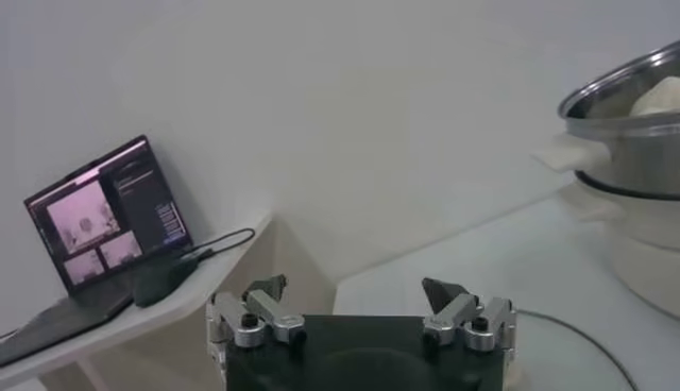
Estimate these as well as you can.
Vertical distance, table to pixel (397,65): 35.1cm
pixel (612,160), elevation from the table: 18.2cm
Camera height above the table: 33.9cm
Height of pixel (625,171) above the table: 17.3cm
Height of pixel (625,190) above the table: 15.2cm
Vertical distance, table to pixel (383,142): 23.4cm
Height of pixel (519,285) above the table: 0.0cm
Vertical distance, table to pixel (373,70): 36.3cm
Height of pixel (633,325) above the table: 0.0cm
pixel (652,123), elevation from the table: 21.7cm
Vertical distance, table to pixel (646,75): 20.2cm
